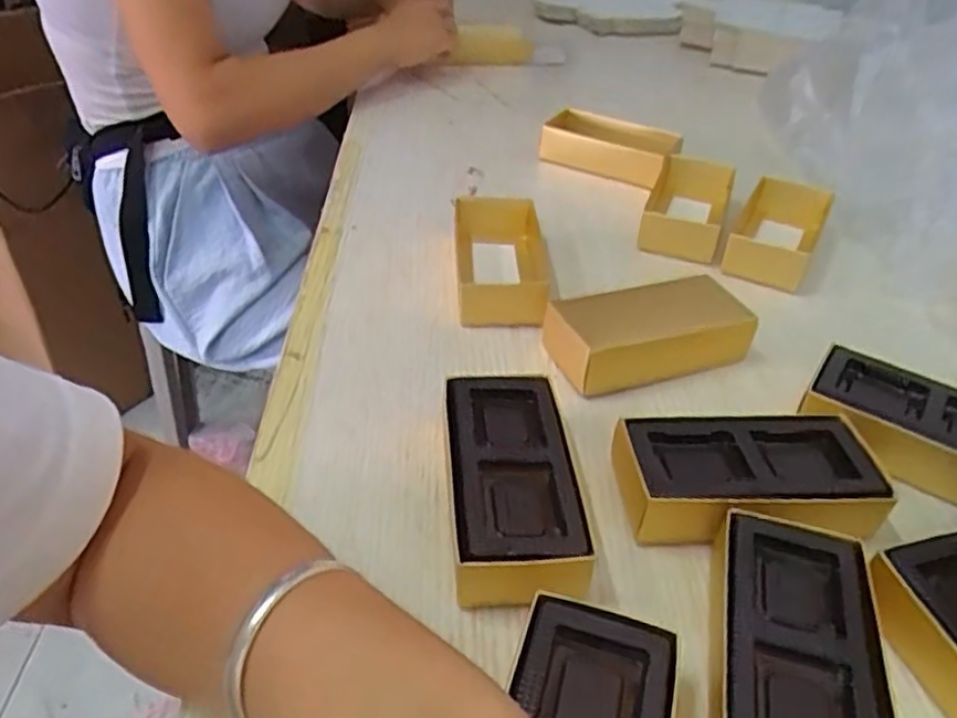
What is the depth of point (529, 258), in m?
0.482
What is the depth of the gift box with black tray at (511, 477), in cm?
33.7
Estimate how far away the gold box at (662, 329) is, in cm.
42.7
